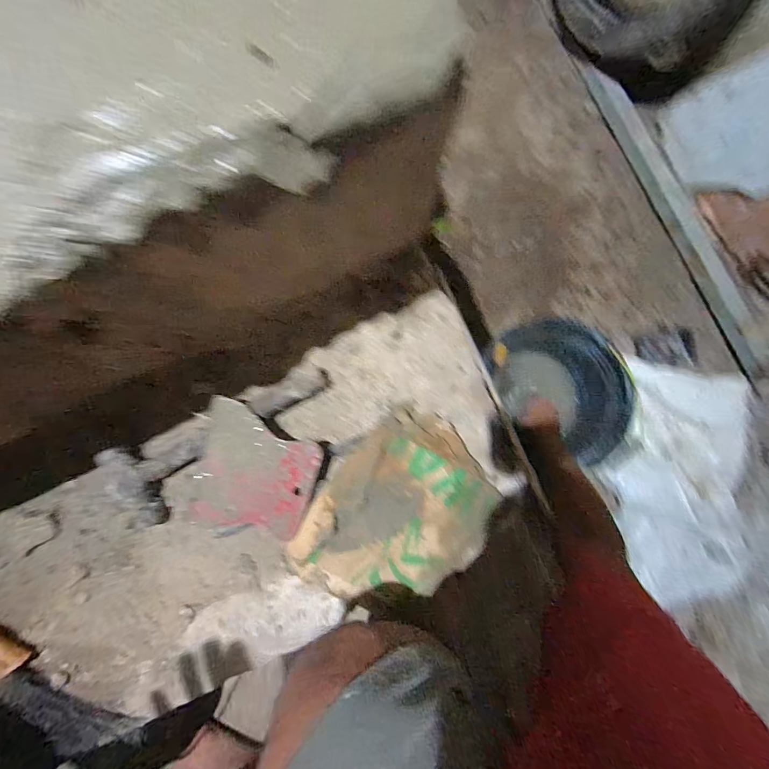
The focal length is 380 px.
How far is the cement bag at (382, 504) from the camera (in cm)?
35.5
